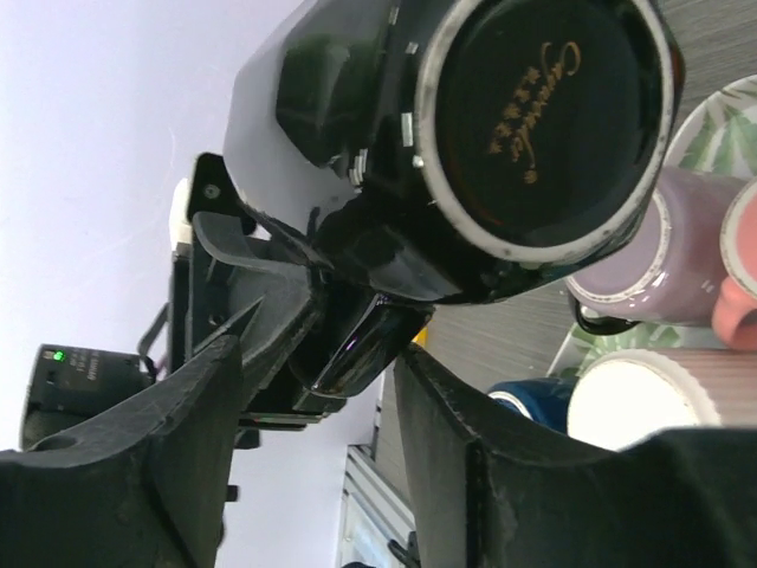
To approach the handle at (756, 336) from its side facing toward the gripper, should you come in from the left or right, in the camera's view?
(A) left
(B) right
A
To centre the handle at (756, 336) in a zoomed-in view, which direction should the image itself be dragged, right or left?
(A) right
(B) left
B
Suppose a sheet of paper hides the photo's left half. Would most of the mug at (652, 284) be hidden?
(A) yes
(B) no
B
